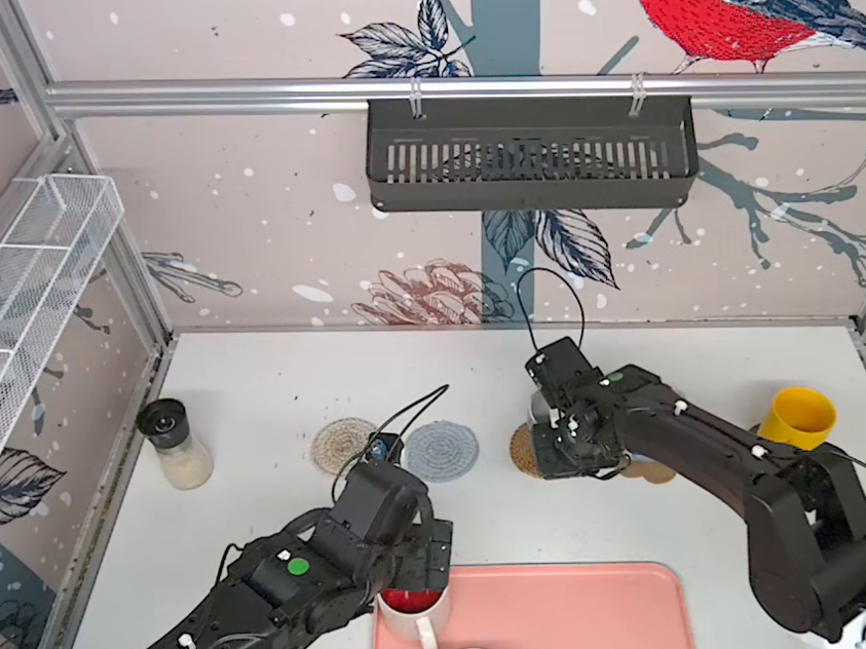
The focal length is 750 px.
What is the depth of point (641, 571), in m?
0.95
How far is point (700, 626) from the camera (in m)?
0.91
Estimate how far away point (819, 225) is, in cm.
113.9
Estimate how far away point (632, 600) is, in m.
0.92
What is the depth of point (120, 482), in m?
1.11
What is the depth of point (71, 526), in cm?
103.4
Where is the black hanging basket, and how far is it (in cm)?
(526, 156), 107.3 cm
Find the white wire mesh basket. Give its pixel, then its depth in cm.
(68, 220), 93.8 cm
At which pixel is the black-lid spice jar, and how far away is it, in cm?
(163, 423), 97.4 cm
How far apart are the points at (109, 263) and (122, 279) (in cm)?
3.8
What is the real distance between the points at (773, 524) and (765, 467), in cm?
5.4
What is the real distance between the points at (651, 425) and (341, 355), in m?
0.70
